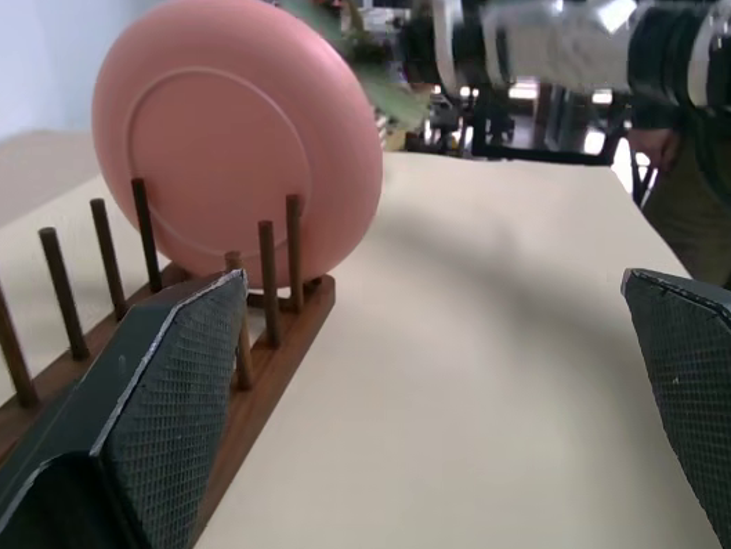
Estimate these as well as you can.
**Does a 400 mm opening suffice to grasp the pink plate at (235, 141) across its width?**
yep

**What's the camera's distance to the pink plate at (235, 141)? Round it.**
0.32 m

